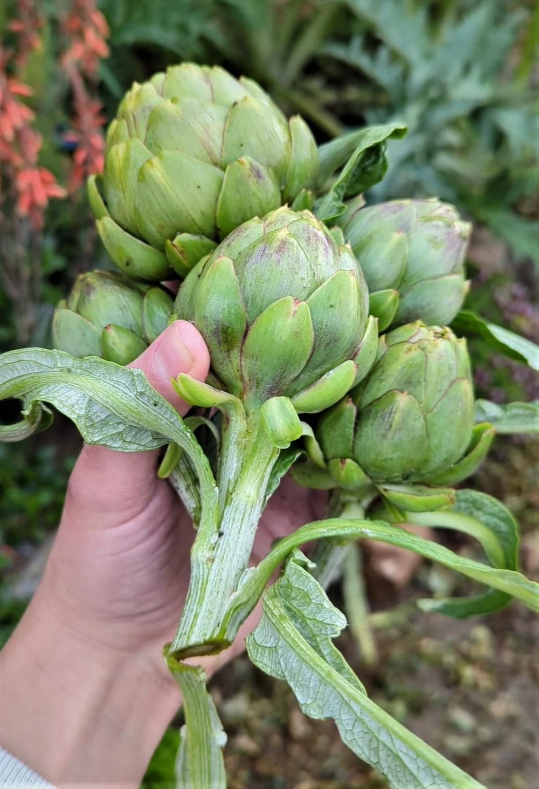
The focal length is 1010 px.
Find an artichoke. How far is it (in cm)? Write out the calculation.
Pixel: (194, 167)
Endpoints: (103, 238), (275, 105)
Apparent size = √((275 - 103)² + (238 - 105)²) = 217 px
Actual size ≈ 7.2 cm
Distance = focal length × actual size / apparent size = 1010 × 7.2 / 217 = 33.5 cm
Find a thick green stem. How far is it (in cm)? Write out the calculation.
Pixel: (226, 539)
Endpoints: (191, 655), (257, 411)
Apparent size = √((257 - 191)² + (655 - 411)²) = 253 px
Actual size ≈ 7.7 cm
Distance = focal length × actual size / apparent size = 1010 × 7.7 / 253 = 30.7 cm
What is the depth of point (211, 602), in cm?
30.2
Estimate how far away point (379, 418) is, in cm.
32.5
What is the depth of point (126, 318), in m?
0.343
